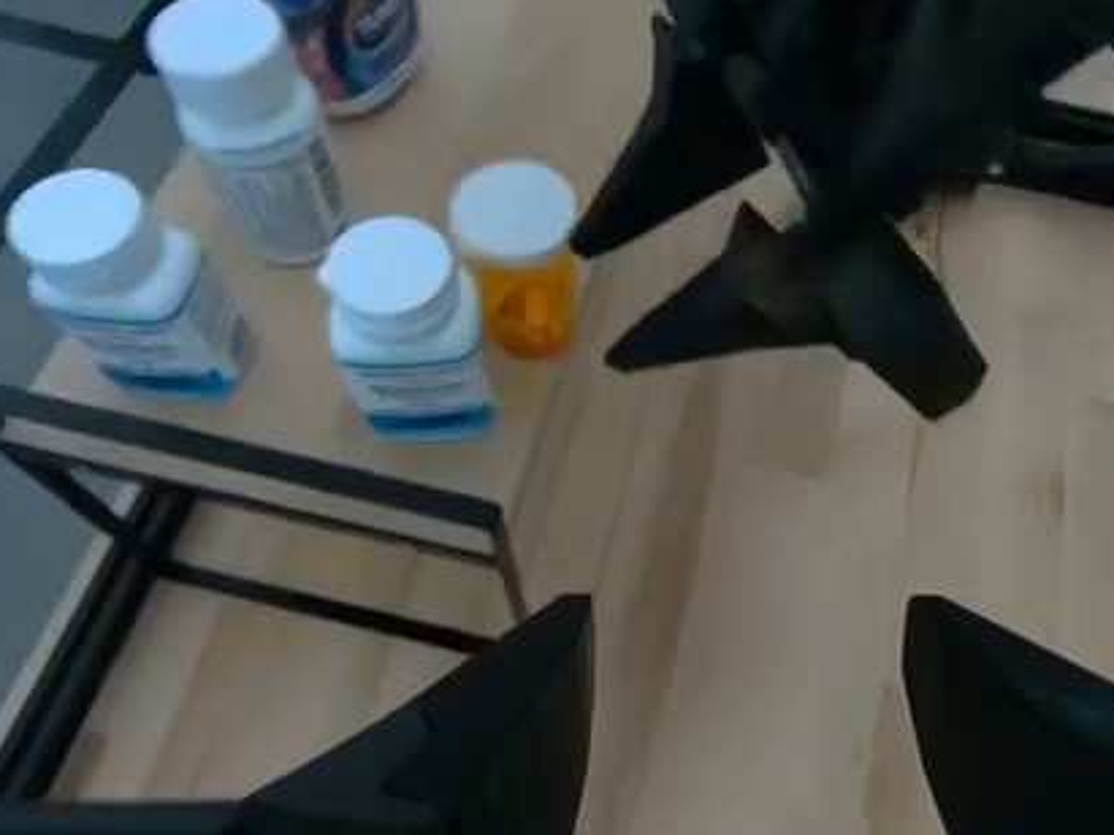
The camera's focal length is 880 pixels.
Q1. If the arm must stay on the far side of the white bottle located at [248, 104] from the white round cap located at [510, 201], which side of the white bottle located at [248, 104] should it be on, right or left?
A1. left

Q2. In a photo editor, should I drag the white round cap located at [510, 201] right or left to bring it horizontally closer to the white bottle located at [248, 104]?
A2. left

